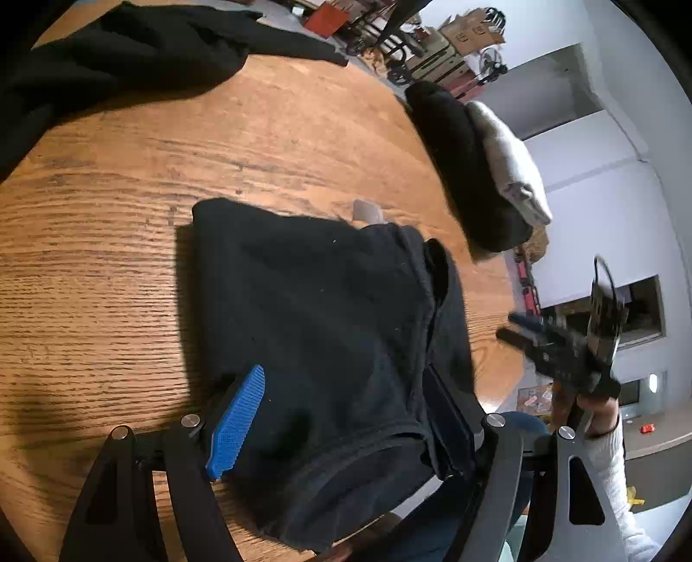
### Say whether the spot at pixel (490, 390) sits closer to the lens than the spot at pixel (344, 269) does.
no

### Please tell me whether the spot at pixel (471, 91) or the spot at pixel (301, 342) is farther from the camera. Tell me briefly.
The spot at pixel (471, 91), I'd say.

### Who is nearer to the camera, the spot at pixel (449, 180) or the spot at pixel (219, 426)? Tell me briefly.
Closer: the spot at pixel (219, 426)

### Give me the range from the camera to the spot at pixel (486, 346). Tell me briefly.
42.9 cm or so.

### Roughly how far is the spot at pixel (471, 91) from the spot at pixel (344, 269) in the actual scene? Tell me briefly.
About 306.5 cm, straight-line.

